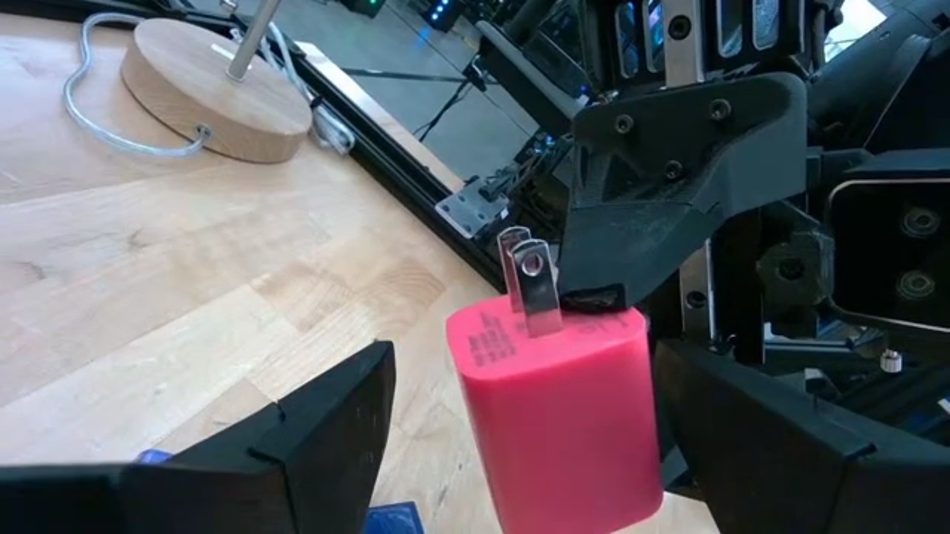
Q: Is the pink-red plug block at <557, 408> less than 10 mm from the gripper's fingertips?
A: No
